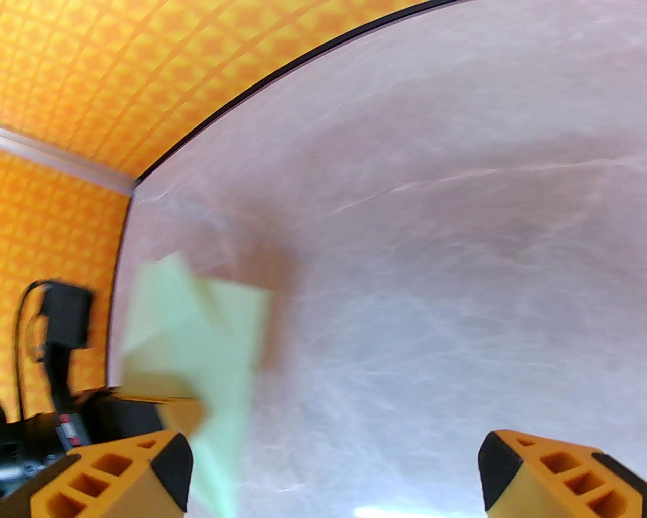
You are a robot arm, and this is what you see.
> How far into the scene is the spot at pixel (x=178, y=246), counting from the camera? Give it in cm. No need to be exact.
45 cm.
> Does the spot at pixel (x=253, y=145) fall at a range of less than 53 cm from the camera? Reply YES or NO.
YES.
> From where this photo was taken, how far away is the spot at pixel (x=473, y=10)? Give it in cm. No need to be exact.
24 cm.
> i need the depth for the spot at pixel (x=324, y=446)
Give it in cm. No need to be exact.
24 cm.
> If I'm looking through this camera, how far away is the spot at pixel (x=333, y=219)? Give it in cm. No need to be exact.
29 cm.
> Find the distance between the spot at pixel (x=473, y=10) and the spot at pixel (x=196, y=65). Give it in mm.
386 mm.
